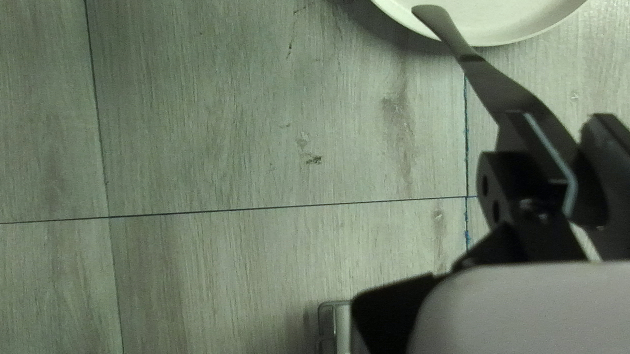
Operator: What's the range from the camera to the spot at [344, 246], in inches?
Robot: It's 17.8 in away.
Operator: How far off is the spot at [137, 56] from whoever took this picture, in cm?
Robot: Maybe 42.8 cm.
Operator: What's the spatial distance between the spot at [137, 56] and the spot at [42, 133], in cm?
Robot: That's roughly 10.3 cm.
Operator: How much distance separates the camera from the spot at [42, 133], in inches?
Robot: Roughly 17.4 in.
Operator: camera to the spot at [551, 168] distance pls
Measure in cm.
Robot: That's 12.0 cm.
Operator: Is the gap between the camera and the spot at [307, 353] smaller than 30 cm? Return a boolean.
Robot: false
